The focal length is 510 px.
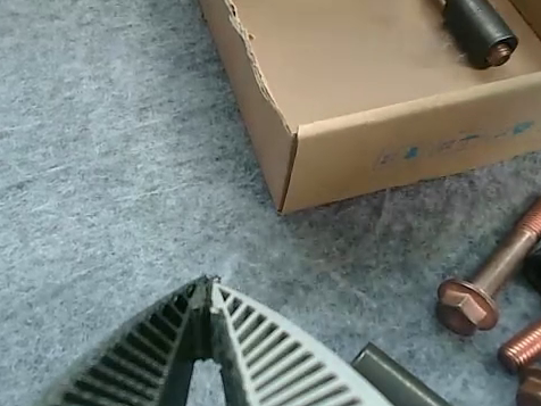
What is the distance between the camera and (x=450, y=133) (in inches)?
7.00

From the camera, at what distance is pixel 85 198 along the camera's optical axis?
0.641ft

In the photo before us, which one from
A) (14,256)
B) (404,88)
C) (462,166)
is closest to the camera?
(14,256)

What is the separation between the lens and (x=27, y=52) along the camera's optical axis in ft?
0.754

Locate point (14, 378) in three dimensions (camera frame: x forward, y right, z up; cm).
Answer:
(16.2, -8.3, -5.7)

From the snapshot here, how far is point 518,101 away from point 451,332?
0.261 feet

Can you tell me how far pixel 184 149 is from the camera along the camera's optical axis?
0.209 m

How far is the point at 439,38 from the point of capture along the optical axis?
245 mm

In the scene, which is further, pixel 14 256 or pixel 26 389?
pixel 14 256

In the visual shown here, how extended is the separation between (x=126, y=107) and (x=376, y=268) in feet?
0.403

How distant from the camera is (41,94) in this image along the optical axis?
8.60 inches

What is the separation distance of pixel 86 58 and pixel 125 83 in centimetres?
2.4

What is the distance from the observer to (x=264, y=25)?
24.2 cm

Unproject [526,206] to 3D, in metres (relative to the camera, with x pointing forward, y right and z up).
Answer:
(0.205, 0.099, -0.001)

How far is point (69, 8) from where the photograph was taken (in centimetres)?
24.5

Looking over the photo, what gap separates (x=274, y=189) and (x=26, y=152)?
0.102m

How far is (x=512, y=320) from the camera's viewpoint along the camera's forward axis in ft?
0.597

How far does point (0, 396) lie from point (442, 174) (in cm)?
17.7

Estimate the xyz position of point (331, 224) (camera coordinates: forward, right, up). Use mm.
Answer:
(196, 23, -8)

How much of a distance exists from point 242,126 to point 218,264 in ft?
0.206

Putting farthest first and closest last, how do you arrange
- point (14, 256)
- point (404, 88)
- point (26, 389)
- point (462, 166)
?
point (404, 88) > point (462, 166) > point (14, 256) > point (26, 389)

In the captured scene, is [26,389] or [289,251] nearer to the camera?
[26,389]
